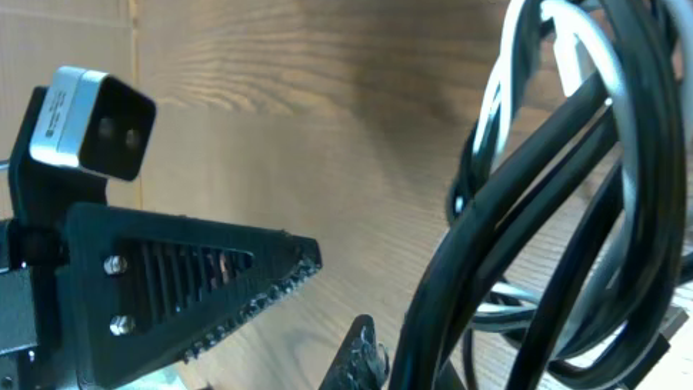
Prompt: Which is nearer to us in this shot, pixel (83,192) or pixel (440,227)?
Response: pixel (83,192)

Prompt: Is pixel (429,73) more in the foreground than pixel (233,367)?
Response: Yes

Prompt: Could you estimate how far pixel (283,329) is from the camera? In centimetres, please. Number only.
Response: 45.4

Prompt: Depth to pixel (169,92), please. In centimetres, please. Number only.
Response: 70.4

